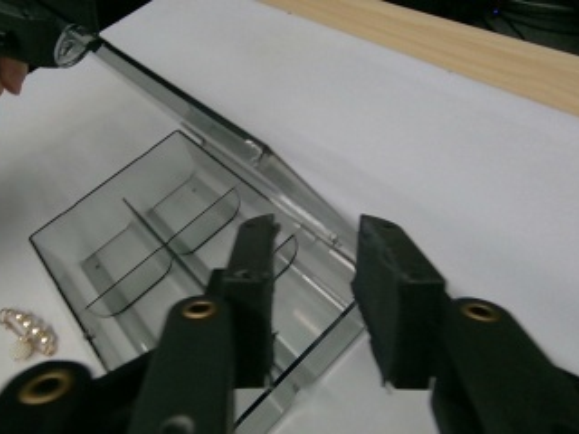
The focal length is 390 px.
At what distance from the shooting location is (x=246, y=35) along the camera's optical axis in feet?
1.411

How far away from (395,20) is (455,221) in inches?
11.16

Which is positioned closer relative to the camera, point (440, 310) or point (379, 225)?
point (440, 310)

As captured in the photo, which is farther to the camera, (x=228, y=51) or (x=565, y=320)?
(x=228, y=51)

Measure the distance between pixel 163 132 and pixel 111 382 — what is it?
32.4 centimetres

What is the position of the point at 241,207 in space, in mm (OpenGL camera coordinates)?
(-34, 7, -281)

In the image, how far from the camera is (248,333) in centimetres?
7.6

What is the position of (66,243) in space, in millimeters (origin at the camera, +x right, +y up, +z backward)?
(-153, -18, -264)

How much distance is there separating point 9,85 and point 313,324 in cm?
23.8

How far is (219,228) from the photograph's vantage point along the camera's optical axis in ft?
0.909

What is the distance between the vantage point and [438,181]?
0.271 meters

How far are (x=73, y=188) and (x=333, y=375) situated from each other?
0.270 meters

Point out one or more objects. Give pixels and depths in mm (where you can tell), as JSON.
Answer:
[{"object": "box", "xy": [118, 235], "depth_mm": 292}, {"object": "small pearly trinket", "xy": [28, 331], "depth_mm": 250}, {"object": "lid", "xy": [192, 116]}]

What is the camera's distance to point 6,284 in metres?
0.286

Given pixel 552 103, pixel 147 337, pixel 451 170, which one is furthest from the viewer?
pixel 552 103

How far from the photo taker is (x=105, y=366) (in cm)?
23.1

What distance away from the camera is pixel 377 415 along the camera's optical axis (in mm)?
196

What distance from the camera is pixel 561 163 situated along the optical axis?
0.858 feet
